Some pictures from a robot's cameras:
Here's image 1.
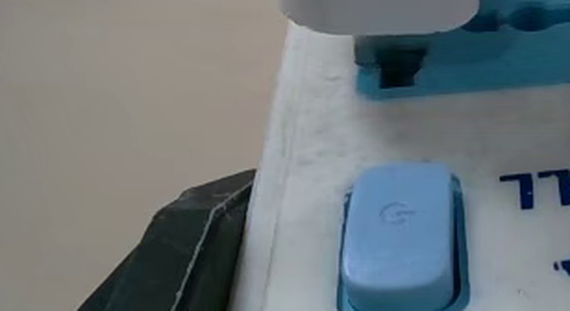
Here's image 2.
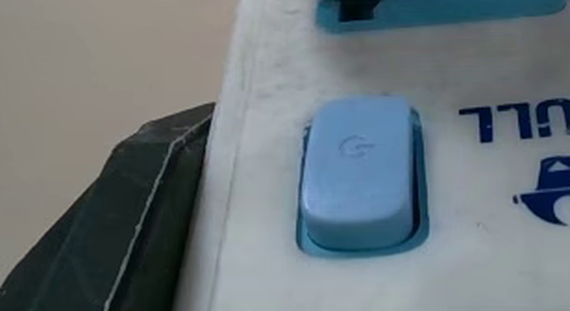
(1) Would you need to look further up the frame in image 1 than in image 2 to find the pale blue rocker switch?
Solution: No.
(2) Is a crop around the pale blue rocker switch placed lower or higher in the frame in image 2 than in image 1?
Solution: Higher.
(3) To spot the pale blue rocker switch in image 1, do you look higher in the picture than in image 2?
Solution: No.
